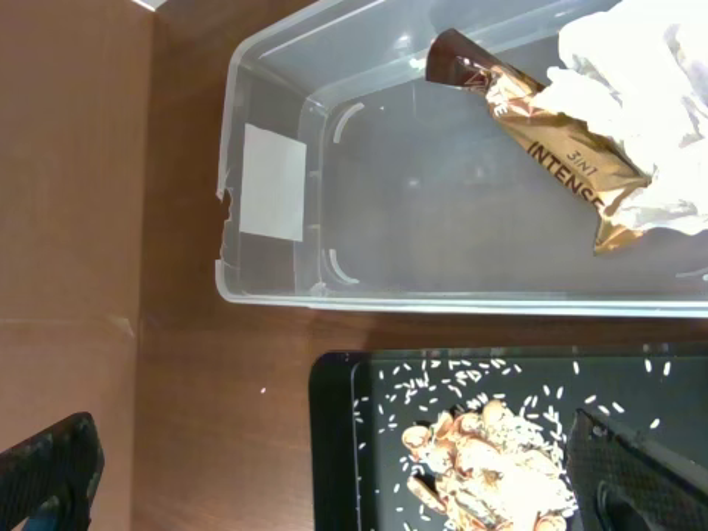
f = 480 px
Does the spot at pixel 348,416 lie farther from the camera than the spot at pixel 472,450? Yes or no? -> yes
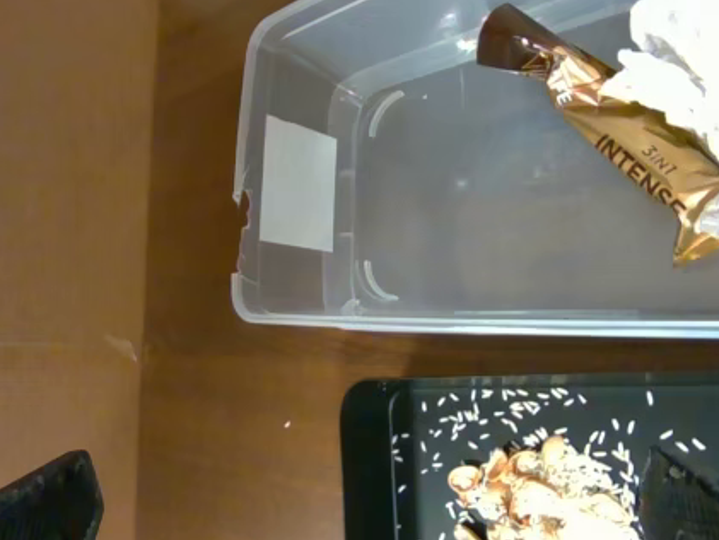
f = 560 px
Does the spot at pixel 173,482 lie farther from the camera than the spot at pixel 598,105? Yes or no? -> yes
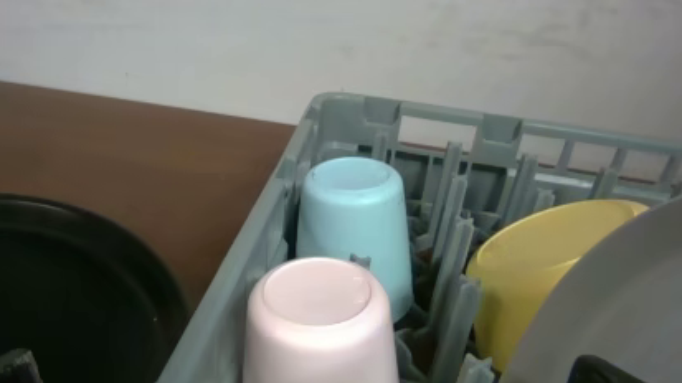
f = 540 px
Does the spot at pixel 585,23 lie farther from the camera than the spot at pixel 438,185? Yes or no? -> yes
